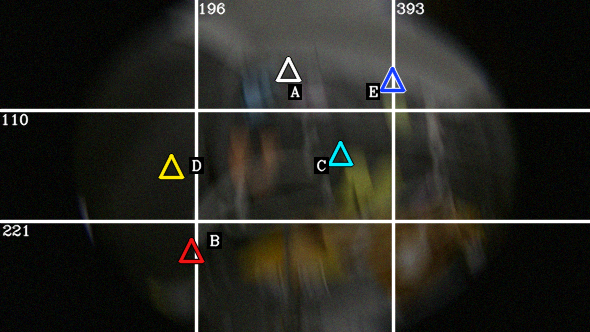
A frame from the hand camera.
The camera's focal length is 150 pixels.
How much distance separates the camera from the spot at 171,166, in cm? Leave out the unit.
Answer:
56.3
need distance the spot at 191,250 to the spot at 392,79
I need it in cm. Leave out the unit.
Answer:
189.3
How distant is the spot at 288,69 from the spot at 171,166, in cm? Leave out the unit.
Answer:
98.1
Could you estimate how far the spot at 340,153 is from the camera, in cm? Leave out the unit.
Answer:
70.0
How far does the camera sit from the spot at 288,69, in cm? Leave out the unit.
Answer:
78.3
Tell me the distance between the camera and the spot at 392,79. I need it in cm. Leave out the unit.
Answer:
70.8
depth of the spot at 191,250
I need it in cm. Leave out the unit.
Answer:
63.0
